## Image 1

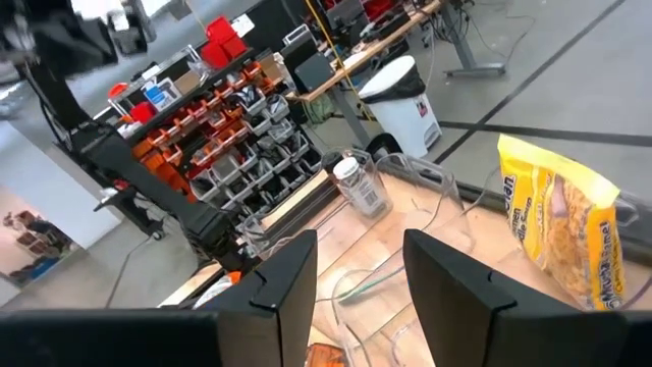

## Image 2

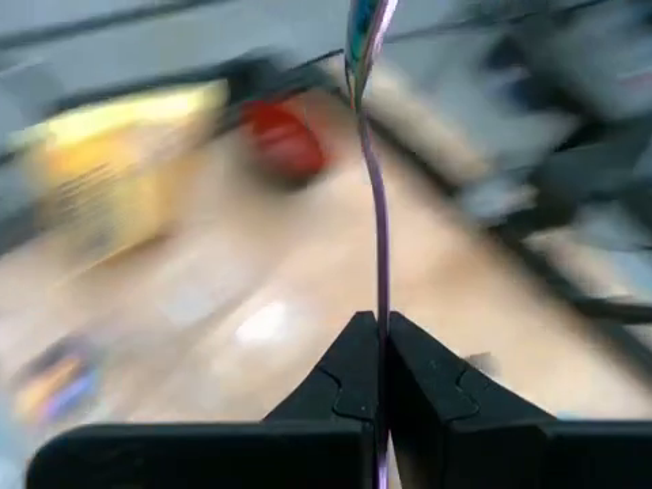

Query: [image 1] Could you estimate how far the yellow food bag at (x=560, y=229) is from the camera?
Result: 0.27 metres
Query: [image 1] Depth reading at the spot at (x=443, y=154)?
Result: 2.24 metres
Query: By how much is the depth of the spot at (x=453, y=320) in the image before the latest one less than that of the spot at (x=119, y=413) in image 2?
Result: 0.25 metres
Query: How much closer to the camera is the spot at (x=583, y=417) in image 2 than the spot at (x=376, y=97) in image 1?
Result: 1.62 metres
